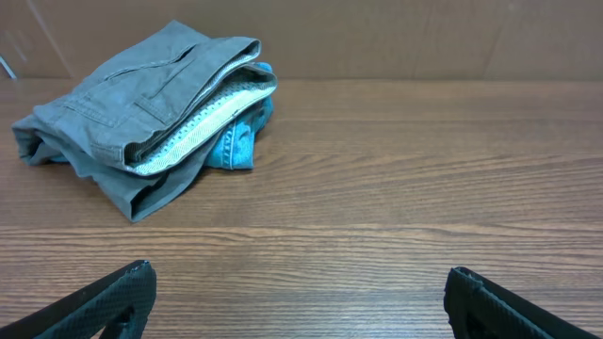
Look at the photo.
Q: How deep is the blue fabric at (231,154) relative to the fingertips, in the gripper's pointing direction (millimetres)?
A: 263
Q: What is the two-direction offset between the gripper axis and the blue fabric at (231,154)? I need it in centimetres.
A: 8 to the left, 7 down
